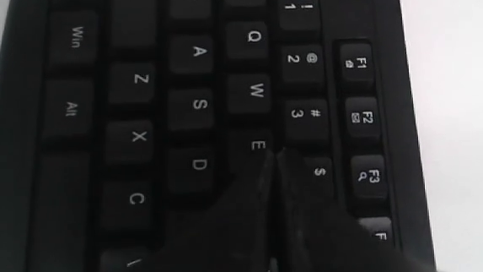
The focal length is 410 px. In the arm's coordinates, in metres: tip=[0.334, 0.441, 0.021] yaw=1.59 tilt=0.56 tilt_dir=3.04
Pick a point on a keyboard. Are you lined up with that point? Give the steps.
Keyboard: at (195, 51)
Spot straight below the gripper: (270, 198)
Gap right in the picture ≈ -0.027 m
Gap up in the picture ≈ 0.048 m
Picture right, in the arm's axes = (cos(yaw), sin(yaw)) = (cos(1.59), sin(1.59)) = (-0.019, 1.000)
Picture up, in the arm's axes = (-sin(yaw), cos(yaw)) = (-1.000, -0.019)
Move = gap right * picture right + gap up * picture up = -0.027 * (-0.019, 1.000) + 0.048 * (-1.000, -0.019) = (-0.047, -0.028) m
Target = tip + move = (0.334, 0.441) + (-0.047, -0.028) = (0.287, 0.413) m
Length of the move = sqrt((-0.047)^2 + (-0.028)^2) = 0.055 m
Lined up (within 0.02 m)? 0.055 >= 0.02, so no
